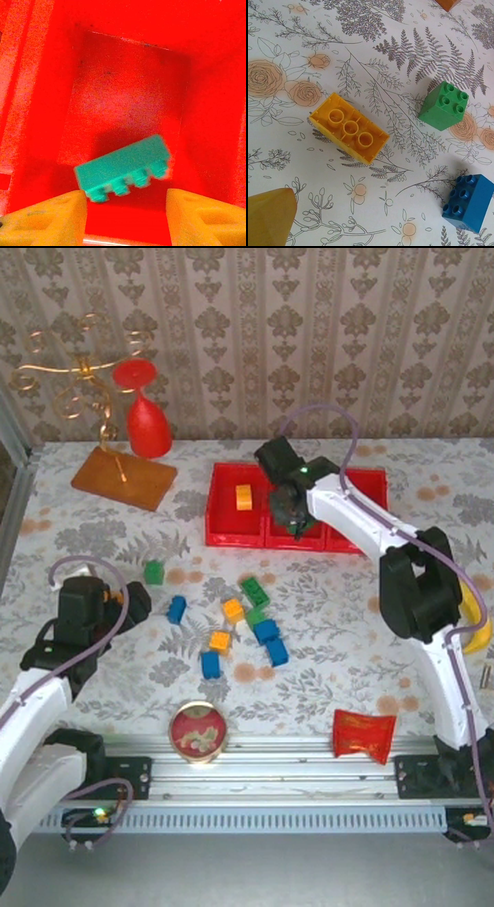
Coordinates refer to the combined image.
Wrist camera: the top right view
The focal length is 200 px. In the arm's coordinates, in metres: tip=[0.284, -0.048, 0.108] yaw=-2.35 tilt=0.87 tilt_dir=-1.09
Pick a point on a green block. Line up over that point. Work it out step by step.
Green block: at (444, 105)
Spot straight below the gripper: (358, 197)
Gap right in the picture ≈ 0.068 m
Gap up in the picture ≈ 0.079 m
Picture right, in the arm's axes = (cos(yaw), sin(yaw)) = (cos(-2.35), sin(-2.35)) = (-0.703, -0.711)
Picture up, in the arm's axes = (-sin(yaw), cos(yaw)) = (0.711, -0.703)
Move = gap right * picture right + gap up * picture up = 0.068 * (-0.703, -0.711) + 0.079 * (0.711, -0.703) = (0.008, -0.104) m
New position = tip + move = (0.284, -0.048) + (0.008, -0.104) = (0.292, -0.152) m
Length of the move = sqrt(0.008^2 + (-0.104)^2) = 0.104 m
Lined up already (within 0.02 m)? 0.104 >= 0.02, so no
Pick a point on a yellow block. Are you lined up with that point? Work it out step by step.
Yellow block: at (348, 128)
Spot straight below the gripper: (358, 197)
Gap right in the picture ≈ -0.014 m
Gap up in the picture ≈ 0.057 m
Picture right, in the arm's axes = (cos(yaw), sin(yaw)) = (cos(-2.35), sin(-2.35)) = (-0.703, -0.711)
Picture up, in the arm's axes = (-sin(yaw), cos(yaw)) = (0.711, -0.703)
Move = gap right * picture right + gap up * picture up = -0.014 * (-0.703, -0.711) + 0.057 * (0.711, -0.703) = (0.050, -0.030) m
New position = tip + move = (0.284, -0.048) + (0.050, -0.030) = (0.334, -0.078) m
Length of the move = sqrt(0.050^2 + (-0.030)^2) = 0.058 m
Lined up (within 0.02 m)? 0.058 >= 0.02, so no
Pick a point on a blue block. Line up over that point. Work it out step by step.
Blue block: at (469, 202)
Spot straight below the gripper: (358, 197)
Gap right in the picture ≈ 0.092 m
Gap up in the picture ≈ -0.005 m
Picture right, in the arm's axes = (cos(yaw), sin(yaw)) = (cos(-2.35), sin(-2.35)) = (-0.703, -0.711)
Picture up, in the arm's axes = (-sin(yaw), cos(yaw)) = (0.711, -0.703)
Move = gap right * picture right + gap up * picture up = 0.092 * (-0.703, -0.711) + (-0.005) * (0.711, -0.703) = (-0.068, -0.062) m
New position = tip + move = (0.284, -0.048) + (-0.068, -0.062) = (0.216, -0.110) m
Length of the move = sqrt((-0.068)^2 + (-0.062)^2) = 0.092 m
Lined up already (within 0.02 m)? 0.092 >= 0.02, so no
